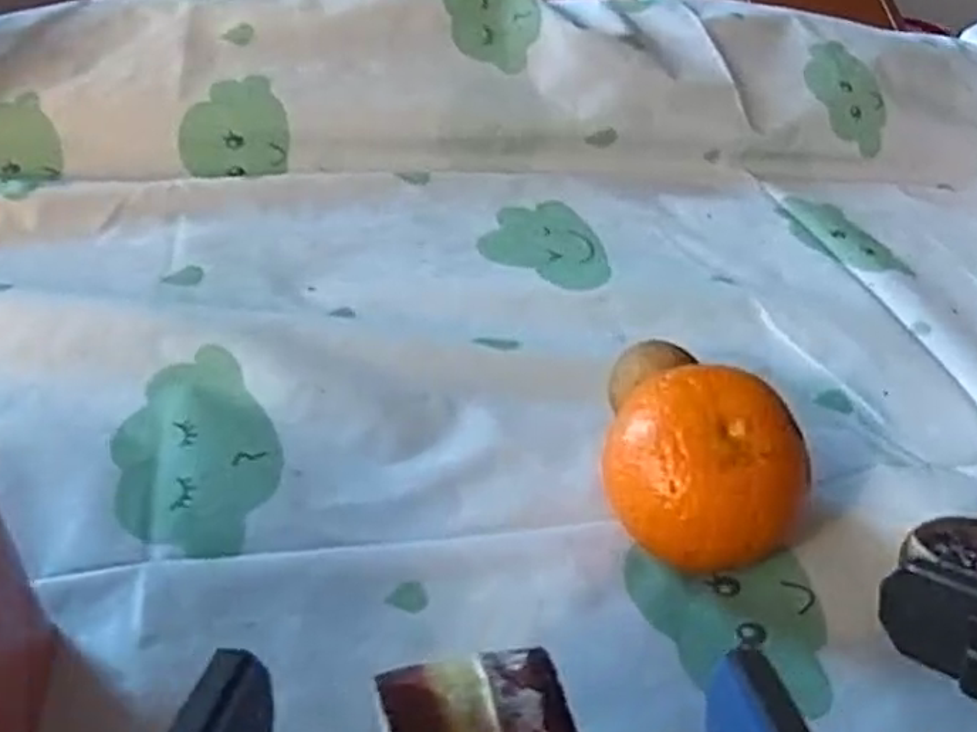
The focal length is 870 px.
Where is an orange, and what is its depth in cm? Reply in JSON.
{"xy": [706, 470], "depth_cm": 17.2}
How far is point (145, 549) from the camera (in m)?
0.180
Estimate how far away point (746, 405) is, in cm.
17.8
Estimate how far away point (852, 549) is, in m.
0.197
